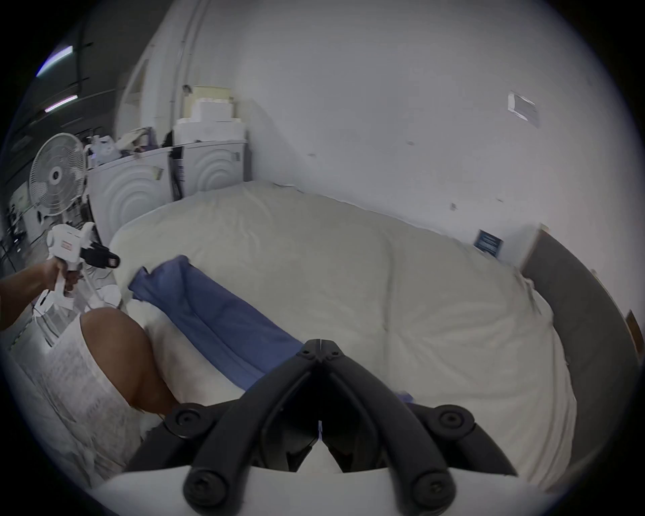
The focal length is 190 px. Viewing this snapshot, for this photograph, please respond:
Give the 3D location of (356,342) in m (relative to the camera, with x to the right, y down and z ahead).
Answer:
(0.073, 0.179, 0.377)

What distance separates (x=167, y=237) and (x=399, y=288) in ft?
2.929

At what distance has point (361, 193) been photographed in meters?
1.208

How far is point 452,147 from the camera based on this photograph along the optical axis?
2.642 feet

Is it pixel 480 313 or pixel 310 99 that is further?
pixel 310 99

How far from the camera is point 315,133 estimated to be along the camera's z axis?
115.7 centimetres

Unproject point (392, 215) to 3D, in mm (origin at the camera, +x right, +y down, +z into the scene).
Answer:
(453, -278, 1167)

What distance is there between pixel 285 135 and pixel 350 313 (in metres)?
1.403

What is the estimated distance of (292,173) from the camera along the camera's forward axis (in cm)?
138.4

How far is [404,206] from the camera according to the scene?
110.7 cm

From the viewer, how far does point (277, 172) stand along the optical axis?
1.449 metres

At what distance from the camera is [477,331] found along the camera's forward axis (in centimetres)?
40.0

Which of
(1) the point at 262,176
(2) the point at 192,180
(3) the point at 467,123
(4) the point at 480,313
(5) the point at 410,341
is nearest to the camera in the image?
(5) the point at 410,341

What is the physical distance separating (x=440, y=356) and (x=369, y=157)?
3.711ft

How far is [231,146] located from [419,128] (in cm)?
129.2

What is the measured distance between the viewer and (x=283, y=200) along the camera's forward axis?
1.075 m

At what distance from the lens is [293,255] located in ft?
2.029

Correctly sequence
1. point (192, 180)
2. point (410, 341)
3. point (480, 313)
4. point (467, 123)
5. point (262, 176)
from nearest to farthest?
point (410, 341), point (480, 313), point (467, 123), point (192, 180), point (262, 176)

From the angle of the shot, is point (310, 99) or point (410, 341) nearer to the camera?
point (410, 341)

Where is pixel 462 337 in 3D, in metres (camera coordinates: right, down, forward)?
(0.368, 0.209, 0.387)

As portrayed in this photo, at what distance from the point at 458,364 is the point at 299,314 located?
0.400 metres

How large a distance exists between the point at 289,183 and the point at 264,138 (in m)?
0.476

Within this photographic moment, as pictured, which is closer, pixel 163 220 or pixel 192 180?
pixel 163 220
